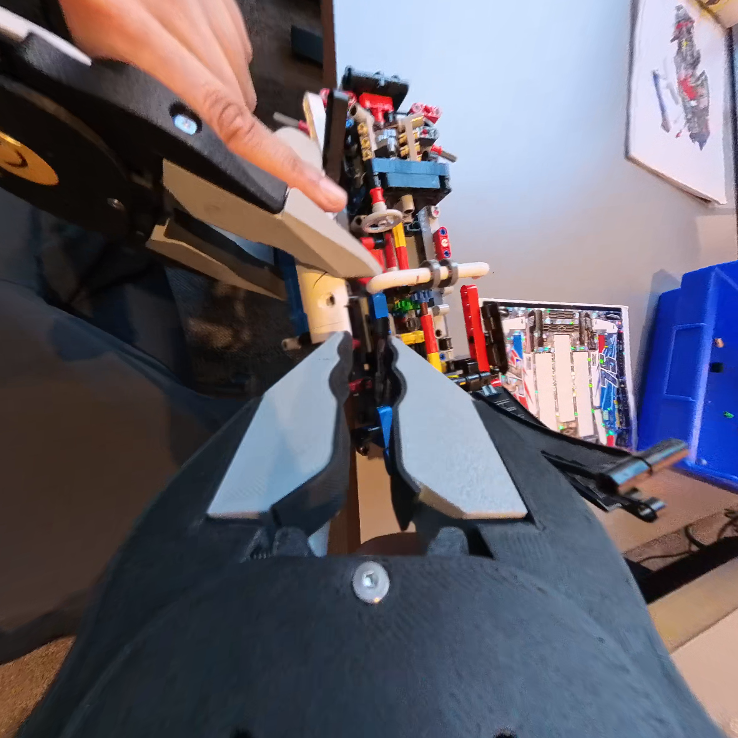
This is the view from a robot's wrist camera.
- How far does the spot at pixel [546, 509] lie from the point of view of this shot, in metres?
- roughly 0.065 m
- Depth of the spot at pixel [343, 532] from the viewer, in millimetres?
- roughly 229 mm
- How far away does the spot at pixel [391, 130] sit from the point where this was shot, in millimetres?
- roughly 196 mm
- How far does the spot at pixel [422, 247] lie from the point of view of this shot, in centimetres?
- roughly 22.7 cm
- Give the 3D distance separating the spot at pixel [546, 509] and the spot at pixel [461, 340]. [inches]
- roughly 7.8 in
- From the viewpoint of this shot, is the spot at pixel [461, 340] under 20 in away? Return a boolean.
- true
